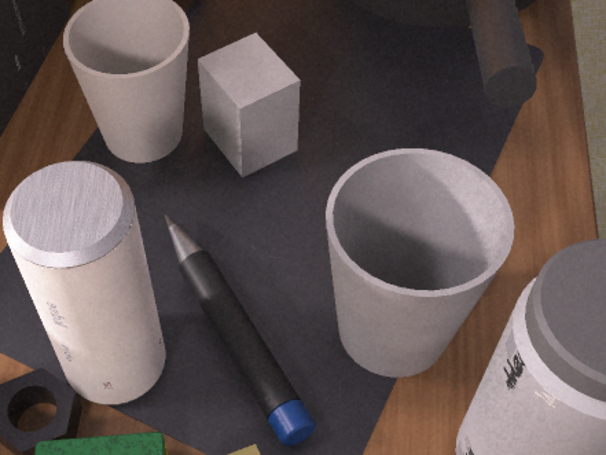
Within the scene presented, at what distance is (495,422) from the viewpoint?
1.176ft

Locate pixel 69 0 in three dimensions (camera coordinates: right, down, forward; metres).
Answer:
(-0.164, -0.160, 0.610)

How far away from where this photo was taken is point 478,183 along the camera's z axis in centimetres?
40.2

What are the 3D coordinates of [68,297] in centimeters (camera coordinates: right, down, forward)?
(-9.4, 2.8, 34.4)

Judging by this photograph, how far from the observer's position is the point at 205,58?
495mm

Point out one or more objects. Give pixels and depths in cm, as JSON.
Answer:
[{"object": "can", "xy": [88, 278], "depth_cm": 33.5}, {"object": "nut", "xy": [26, 397], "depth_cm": 42.2}, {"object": "jar", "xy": [586, 378], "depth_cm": 29.8}]

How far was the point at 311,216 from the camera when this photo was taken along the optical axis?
1.657 ft

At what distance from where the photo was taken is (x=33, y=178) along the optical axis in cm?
34.6

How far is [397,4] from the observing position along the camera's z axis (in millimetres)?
590

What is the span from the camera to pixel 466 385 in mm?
448

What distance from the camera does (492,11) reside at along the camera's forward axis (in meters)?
0.433
